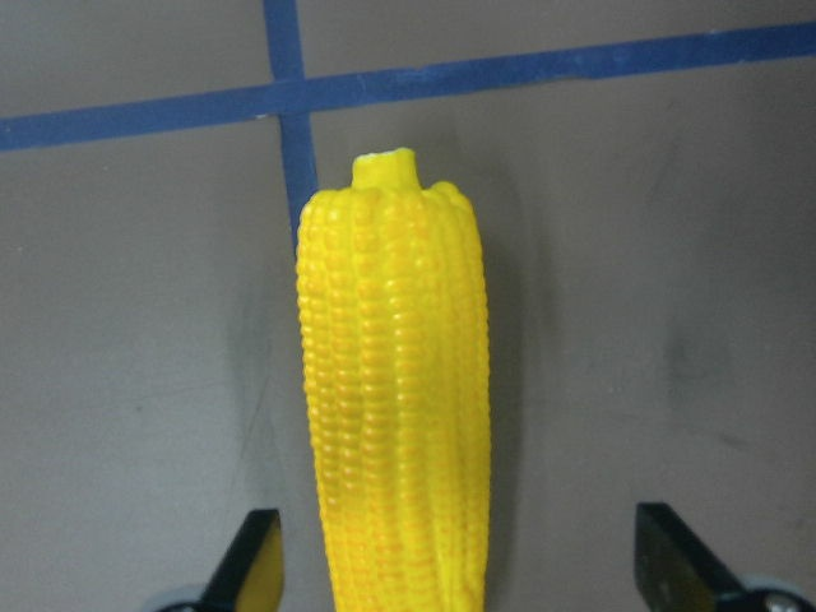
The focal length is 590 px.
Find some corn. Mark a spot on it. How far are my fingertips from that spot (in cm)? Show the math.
Where the fingertips would meet: pixel (454, 521), depth ≈ 16.0 cm
Corn: pixel (392, 302), depth ≈ 14.3 cm
Ahead = object depth - fingertip depth = 14.3 - 16.0 = -1.7 cm
Right of the fingertips ≈ -1.6 cm
Down from the fingertips ≈ -5.9 cm
Straight-line distance = sqrt(ahead^2 + right^2 + down^2) = sqrt((-1.7)^2 + (-1.6)^2 + (-5.9)^2) = 6.3 cm
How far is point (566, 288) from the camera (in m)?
0.189
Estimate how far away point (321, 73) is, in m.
0.182
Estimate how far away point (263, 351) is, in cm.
19.3
